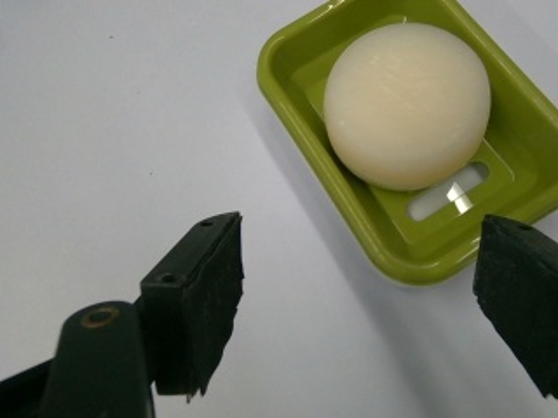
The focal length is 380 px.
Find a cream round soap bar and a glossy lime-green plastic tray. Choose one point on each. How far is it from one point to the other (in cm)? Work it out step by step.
Cream round soap bar: at (405, 107), depth ≈ 14.4 cm
Glossy lime-green plastic tray: at (530, 154), depth ≈ 16.5 cm
Offset across the image ≈ 6.2 cm
Depth offset = 16.5 − 14.4 = 2.1 cm
Straight-line distance = √(offset across the image² + depth offset²) = √(6.2² + 2.1²) = 6.5 cm
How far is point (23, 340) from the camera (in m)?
0.184
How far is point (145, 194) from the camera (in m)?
0.196
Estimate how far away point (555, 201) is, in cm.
14.0
